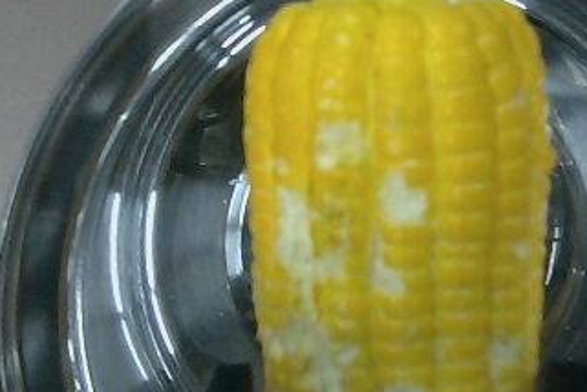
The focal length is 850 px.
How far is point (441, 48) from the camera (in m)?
0.144
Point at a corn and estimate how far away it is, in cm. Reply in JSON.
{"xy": [401, 152], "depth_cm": 14.0}
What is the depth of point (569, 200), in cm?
31.3
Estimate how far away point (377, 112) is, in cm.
14.1
